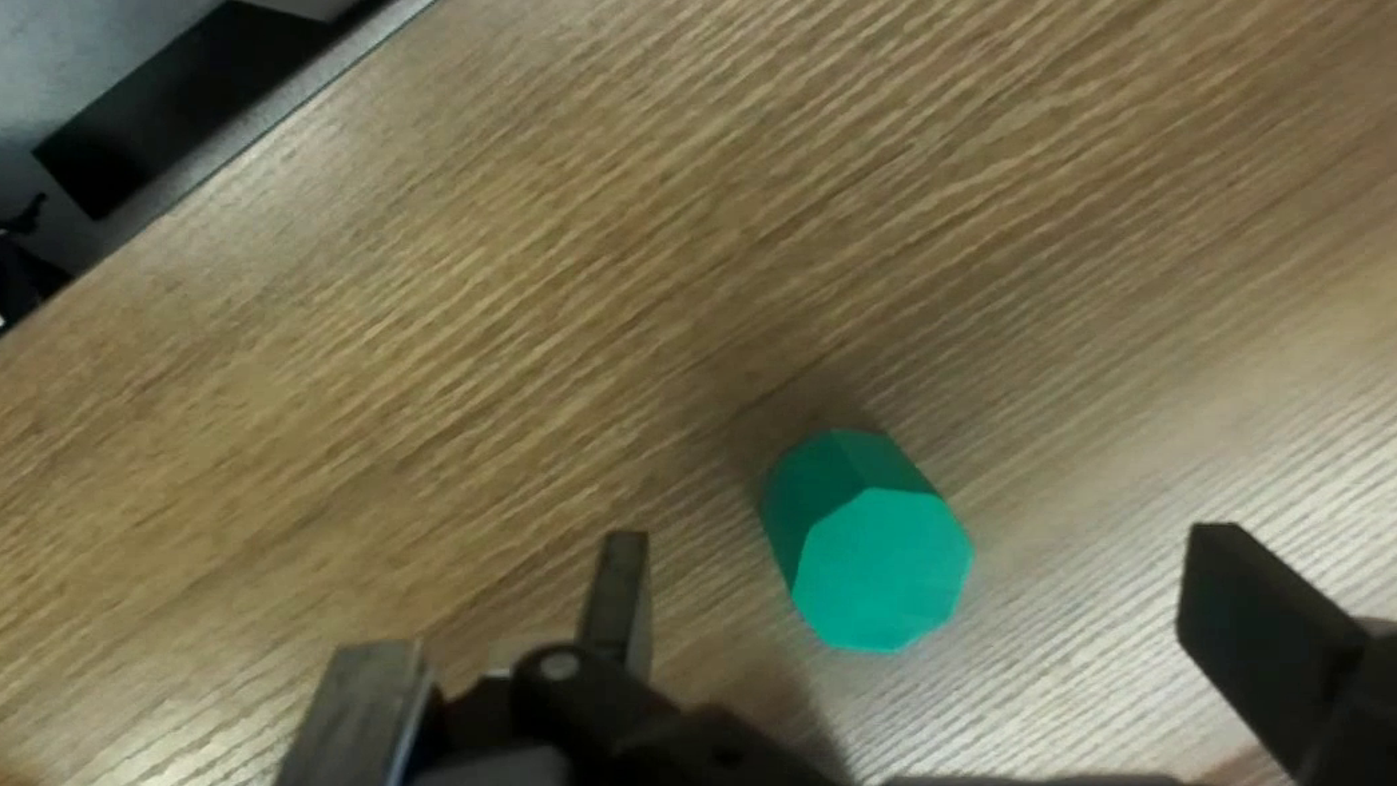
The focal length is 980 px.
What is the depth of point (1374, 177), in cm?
23.1
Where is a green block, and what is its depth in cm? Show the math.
Pixel: (866, 535)
Edges: (788, 588), (935, 490)
Size in the image = √((935 - 788)² + (588 - 490)²) = 177 px
True size ≈ 3.6 cm
Distance from the camera = focal length · true size / size in the image = 980 · 3.6 / 177 = 19.9 cm
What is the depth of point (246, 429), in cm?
21.6
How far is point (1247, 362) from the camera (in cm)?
24.3
